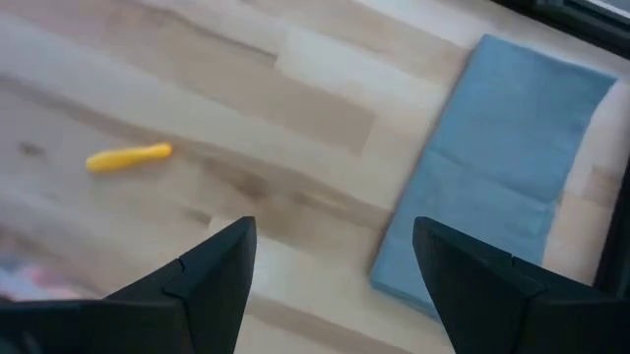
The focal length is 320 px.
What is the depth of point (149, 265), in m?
0.253
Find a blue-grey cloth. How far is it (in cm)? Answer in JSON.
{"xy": [486, 182], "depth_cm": 27.0}
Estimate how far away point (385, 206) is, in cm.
27.0
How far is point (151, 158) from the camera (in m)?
0.256
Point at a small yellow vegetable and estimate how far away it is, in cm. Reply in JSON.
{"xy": [112, 160], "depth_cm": 25.0}
